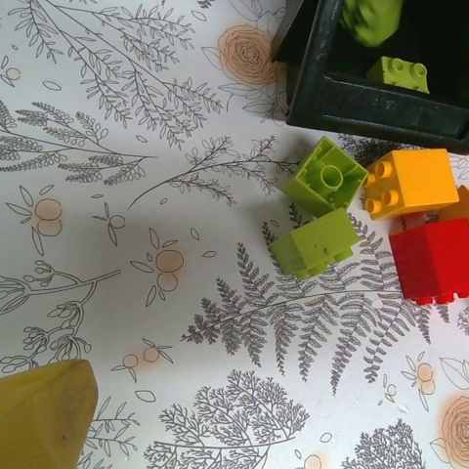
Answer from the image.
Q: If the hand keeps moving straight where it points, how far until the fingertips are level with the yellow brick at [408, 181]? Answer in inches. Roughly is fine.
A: approx. 5 inches
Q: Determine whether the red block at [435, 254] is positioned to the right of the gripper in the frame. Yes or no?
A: yes
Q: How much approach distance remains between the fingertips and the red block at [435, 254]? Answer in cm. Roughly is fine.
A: approx. 10 centimeters
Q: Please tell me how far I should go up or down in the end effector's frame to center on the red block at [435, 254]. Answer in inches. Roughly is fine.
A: down: 1 inch
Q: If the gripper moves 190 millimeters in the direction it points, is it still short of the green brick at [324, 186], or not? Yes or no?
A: no
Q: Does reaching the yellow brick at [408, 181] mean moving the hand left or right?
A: right
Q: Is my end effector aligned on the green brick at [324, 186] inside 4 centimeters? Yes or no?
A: yes
